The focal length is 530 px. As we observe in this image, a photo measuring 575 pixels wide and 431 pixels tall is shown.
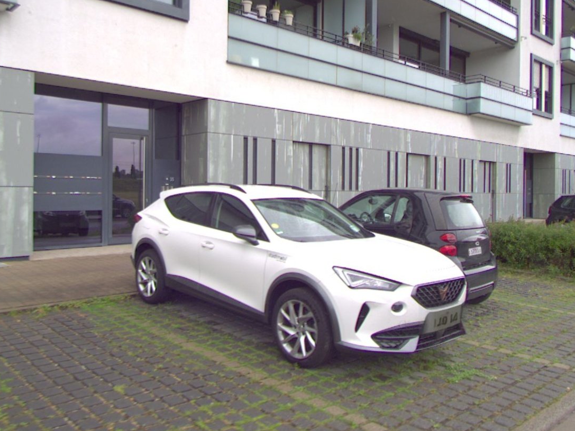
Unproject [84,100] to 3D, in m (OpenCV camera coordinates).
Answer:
(-4.78, -2.60, 11.87)

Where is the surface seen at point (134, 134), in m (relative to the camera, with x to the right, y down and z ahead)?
(-3.48, -1.77, 11.54)

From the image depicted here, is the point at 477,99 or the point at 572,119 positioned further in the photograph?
the point at 572,119

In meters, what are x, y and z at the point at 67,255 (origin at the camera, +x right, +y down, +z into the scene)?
(-4.16, 0.74, 9.61)

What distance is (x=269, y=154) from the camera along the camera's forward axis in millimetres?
13115

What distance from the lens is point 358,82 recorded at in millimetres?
15806

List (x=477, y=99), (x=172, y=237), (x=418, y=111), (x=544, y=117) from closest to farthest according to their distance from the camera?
(x=172, y=237)
(x=418, y=111)
(x=477, y=99)
(x=544, y=117)

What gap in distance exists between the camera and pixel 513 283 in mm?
9302

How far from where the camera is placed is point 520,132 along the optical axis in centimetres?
2397

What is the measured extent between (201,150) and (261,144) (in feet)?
5.14

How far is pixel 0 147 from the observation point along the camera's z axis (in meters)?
8.52

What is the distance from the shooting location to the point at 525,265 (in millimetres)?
10738

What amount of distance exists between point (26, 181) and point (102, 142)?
96.6 inches

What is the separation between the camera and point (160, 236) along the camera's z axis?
6410 millimetres

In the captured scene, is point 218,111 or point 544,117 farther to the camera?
point 544,117

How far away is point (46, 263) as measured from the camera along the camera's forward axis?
861 cm

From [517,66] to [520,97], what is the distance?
224 cm

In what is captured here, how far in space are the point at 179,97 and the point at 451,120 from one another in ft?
37.8

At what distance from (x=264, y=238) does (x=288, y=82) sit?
8966 millimetres

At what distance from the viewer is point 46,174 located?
10124mm

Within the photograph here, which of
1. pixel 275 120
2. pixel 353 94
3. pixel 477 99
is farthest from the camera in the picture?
pixel 477 99

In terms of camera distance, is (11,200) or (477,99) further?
(477,99)

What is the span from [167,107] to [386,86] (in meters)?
7.27
